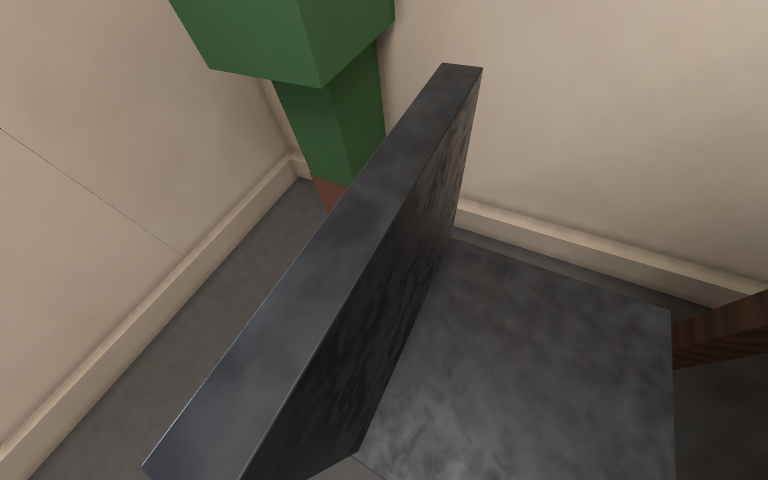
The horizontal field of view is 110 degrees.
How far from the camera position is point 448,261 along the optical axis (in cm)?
57.7

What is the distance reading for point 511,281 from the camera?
1.767ft

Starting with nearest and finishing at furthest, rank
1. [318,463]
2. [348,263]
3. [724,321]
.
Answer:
[348,263] → [318,463] → [724,321]

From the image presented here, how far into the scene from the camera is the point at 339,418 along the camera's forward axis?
248 mm

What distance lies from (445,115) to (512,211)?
893 millimetres

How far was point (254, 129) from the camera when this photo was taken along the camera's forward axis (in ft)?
3.84

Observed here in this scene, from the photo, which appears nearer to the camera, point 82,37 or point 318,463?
point 318,463

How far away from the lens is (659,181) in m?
0.72

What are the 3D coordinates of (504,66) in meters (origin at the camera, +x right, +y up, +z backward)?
(0.303, 0.436, -0.680)

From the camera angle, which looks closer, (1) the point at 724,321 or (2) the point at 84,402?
(1) the point at 724,321

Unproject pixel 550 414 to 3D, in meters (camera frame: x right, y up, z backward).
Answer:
(0.256, -0.268, -0.416)

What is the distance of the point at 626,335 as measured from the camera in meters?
0.47

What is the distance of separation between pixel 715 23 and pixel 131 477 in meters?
1.76

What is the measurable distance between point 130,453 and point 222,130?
1116 mm

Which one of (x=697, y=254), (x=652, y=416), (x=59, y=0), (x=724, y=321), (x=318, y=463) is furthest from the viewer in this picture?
(x=697, y=254)

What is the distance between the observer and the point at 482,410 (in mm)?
427

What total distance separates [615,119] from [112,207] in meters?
1.42

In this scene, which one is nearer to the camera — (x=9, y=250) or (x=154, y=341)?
(x=9, y=250)

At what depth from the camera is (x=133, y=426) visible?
34.55 inches

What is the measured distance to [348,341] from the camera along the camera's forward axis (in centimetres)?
19.8

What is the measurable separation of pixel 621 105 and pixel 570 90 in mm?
117

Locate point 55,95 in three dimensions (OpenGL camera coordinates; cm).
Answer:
(-79.5, 35.0, -65.6)

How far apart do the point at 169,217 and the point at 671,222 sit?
1.63 meters
